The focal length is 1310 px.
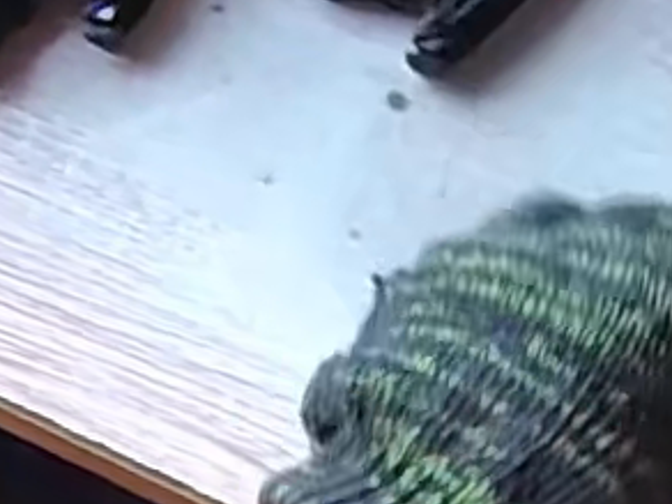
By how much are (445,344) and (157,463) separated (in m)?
0.096

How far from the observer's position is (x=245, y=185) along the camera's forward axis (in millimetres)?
392

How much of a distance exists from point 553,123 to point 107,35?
0.140 metres

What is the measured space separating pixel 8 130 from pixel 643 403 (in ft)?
0.679

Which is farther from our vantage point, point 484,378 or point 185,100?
point 185,100

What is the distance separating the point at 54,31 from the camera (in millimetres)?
402

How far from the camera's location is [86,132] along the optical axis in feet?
1.292

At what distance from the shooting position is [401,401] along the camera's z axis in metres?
0.303

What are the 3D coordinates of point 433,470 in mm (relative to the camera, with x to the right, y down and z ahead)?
(21, 48, 294)

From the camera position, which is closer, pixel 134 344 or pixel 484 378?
pixel 484 378

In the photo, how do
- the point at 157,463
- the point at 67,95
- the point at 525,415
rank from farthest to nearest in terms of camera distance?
the point at 67,95 → the point at 157,463 → the point at 525,415

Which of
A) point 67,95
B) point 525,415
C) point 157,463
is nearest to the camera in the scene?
point 525,415

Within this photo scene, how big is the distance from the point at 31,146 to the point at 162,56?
0.050 metres

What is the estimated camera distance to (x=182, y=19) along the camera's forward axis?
0.413 metres

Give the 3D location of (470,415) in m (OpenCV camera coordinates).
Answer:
(0.030, 0.036, 0.295)

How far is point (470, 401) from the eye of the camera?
29.6 centimetres

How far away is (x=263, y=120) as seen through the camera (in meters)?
0.401

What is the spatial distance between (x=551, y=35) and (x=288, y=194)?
102 mm

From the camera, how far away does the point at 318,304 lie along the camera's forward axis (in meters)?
0.375

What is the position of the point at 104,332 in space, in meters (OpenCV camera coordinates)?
(-0.066, 0.023, 0.369)

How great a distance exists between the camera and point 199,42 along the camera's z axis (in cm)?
41.0

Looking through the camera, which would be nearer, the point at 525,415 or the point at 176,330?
the point at 525,415

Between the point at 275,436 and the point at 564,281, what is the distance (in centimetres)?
9.9
